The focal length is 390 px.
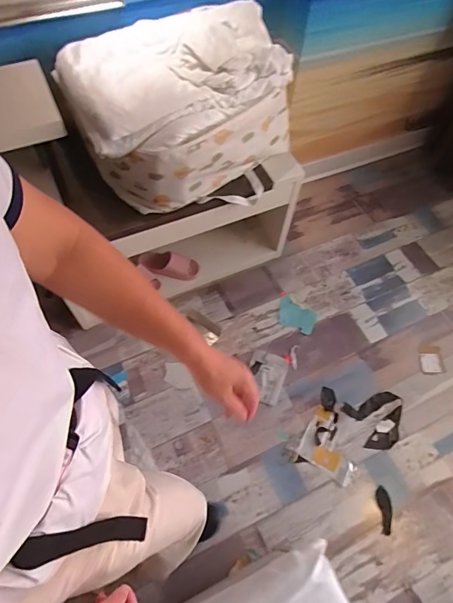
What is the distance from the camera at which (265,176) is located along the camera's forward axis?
129.0 centimetres

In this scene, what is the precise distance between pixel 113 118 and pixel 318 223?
1157mm

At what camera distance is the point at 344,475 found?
1303 millimetres

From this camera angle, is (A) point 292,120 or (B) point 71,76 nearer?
(B) point 71,76

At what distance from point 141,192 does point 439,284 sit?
1.331 m

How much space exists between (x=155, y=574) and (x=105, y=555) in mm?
475

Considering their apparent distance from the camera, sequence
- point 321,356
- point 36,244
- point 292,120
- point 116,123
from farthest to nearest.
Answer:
point 292,120 → point 321,356 → point 116,123 → point 36,244

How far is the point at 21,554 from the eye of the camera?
34.9 centimetres

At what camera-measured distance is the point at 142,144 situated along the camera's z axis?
3.352 ft

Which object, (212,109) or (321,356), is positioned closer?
(212,109)

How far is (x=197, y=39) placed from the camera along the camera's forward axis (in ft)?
3.729

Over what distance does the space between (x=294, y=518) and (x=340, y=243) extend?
1.157 meters

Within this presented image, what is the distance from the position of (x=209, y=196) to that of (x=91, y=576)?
3.277 feet

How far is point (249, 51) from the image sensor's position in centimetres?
108.8

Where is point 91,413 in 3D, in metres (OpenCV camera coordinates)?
(-0.146, 0.121, 0.425)

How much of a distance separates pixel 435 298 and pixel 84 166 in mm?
1492

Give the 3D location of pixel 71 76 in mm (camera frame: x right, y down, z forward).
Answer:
(-426, -618, 1066)

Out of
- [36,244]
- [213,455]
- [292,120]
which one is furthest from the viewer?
[292,120]

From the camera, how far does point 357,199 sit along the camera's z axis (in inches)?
76.39

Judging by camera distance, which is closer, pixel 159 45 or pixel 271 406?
pixel 159 45

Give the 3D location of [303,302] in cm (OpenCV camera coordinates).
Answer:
(32.4, 0.6, 164.3)

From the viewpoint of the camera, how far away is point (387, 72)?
1.612m

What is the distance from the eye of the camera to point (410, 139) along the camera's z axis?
6.510 ft
